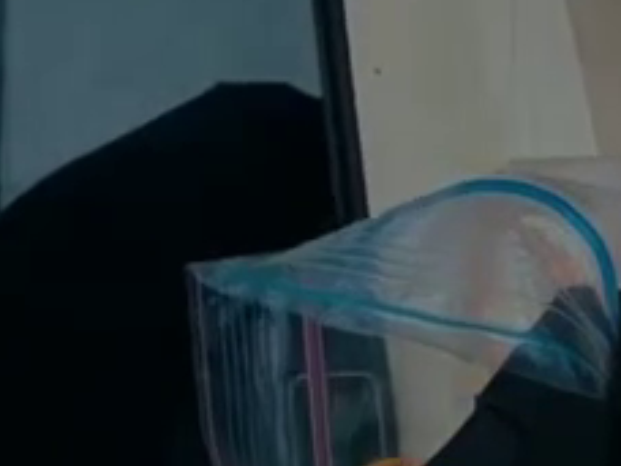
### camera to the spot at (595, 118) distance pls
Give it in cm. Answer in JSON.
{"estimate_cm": 31}

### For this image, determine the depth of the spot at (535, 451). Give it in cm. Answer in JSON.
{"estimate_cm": 6}

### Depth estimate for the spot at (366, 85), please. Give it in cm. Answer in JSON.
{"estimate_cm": 41}

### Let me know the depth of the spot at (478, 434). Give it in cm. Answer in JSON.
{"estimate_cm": 7}

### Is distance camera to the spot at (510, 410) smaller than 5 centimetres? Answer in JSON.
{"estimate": false}

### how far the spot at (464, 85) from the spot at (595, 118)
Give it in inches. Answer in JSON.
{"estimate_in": 3}

